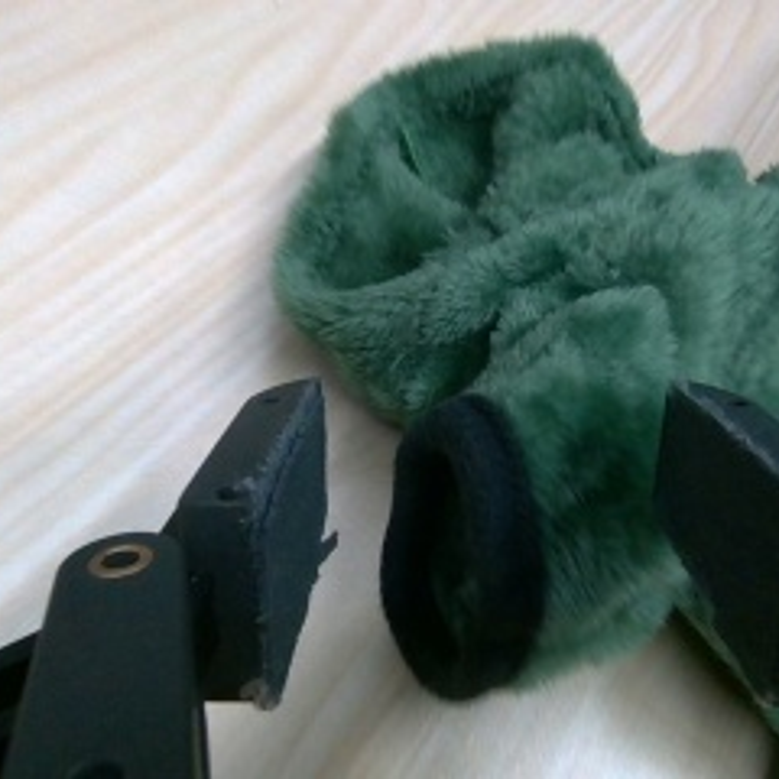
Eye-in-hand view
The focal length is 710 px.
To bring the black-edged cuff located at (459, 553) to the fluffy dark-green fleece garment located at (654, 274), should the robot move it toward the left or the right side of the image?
right
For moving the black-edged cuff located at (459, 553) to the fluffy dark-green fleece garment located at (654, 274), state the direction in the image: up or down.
up
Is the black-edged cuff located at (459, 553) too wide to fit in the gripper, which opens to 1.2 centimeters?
Yes
